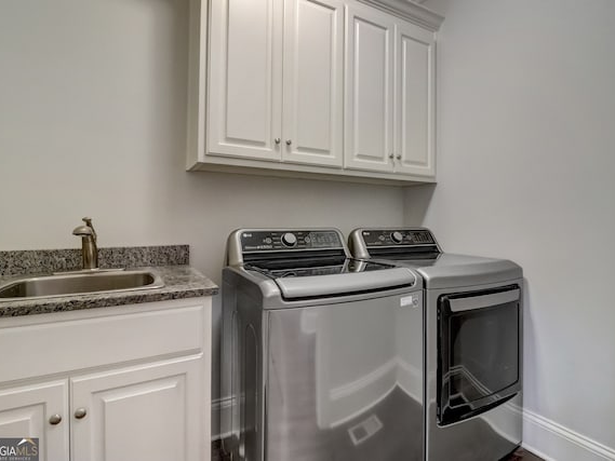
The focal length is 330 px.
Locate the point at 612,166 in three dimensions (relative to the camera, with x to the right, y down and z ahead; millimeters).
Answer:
(1276, -267, 1357)

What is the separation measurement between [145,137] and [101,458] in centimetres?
133

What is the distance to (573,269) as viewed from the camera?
148 centimetres

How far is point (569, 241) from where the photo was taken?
150cm

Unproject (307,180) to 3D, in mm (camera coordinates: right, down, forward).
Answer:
(2, -310, 2069)

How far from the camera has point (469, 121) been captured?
1.93 meters

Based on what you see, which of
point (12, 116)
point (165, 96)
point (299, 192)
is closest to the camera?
point (12, 116)

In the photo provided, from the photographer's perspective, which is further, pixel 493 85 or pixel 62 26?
pixel 493 85

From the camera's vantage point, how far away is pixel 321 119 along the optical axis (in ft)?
5.60

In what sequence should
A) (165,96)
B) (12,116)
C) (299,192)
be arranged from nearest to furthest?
(12,116)
(165,96)
(299,192)

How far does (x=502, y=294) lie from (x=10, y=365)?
70.5 inches

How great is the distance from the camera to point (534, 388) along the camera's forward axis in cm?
163

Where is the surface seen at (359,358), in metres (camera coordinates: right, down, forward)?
(0.19, 0.46, 1.18)

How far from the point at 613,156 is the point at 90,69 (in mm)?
2314

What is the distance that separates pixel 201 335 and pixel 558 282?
1.60 metres

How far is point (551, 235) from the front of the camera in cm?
156

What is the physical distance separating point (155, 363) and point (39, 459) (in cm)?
36

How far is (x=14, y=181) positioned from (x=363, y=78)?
171 centimetres

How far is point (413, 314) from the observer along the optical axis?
130 cm

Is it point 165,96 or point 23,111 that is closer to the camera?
point 23,111

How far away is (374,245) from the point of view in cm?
193

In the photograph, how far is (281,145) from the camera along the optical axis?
161cm

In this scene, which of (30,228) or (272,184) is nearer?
(30,228)
